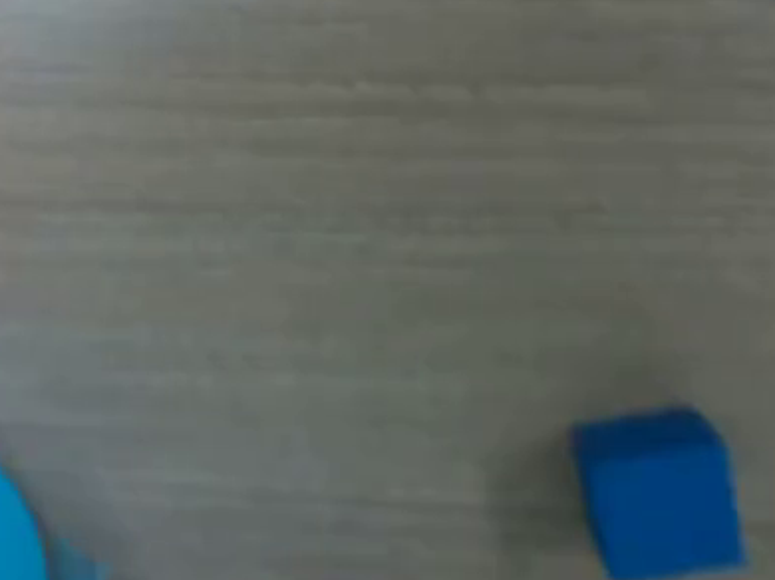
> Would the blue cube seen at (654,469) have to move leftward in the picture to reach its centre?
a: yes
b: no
a
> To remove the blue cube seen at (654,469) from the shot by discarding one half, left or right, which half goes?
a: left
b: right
b
